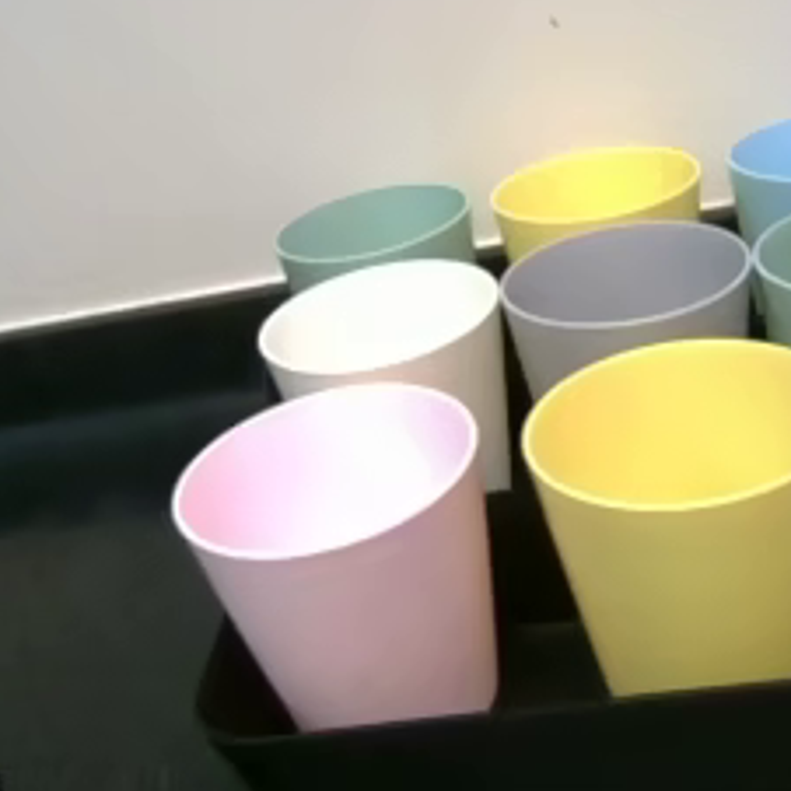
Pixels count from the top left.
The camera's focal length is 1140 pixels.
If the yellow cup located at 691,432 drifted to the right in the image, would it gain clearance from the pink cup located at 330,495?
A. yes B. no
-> A
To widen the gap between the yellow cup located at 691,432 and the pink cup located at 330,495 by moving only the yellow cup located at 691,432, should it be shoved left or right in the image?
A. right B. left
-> A
